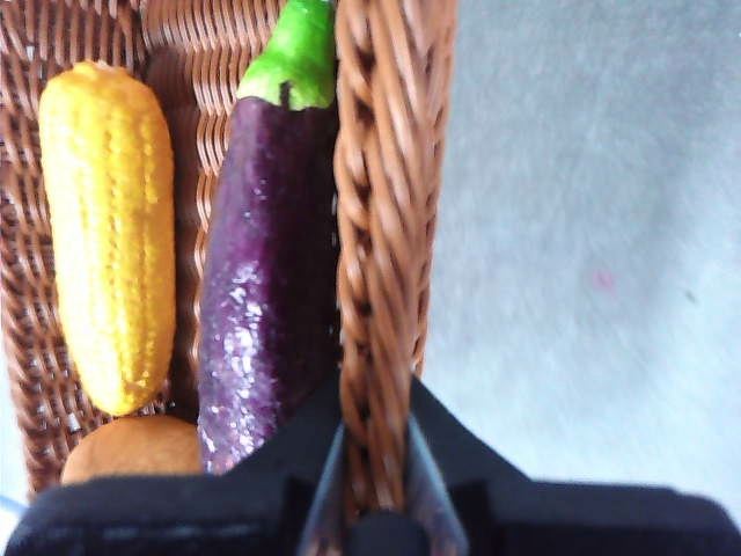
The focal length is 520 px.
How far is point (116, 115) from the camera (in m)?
0.179
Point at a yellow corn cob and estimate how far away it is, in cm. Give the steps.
Pixel: (107, 151)
Edges: (95, 64), (136, 408)
Size in pixels = sqrt((136 - 95)**2 + (408 - 64)**2) = 346 px
Physical size ~ 12.6 cm
Distance = focal length * physical size / size in pixels = 520 * 12.6 / 346 = 18.9 cm
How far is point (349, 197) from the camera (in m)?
0.096
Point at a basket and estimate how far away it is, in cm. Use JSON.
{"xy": [191, 49], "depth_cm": 19.2}
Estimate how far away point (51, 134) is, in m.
0.176
